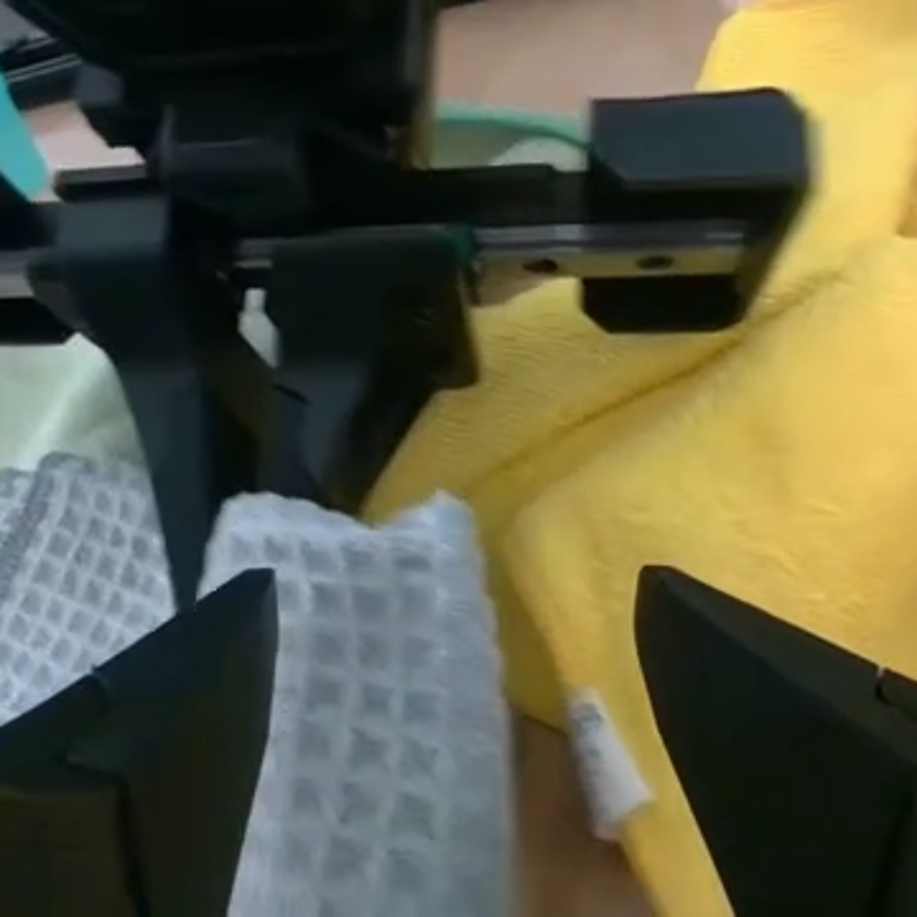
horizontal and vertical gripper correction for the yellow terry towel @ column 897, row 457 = 3 inches to the right / 0 inches up
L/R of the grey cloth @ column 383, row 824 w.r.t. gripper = Left
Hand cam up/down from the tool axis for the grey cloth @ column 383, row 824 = Down
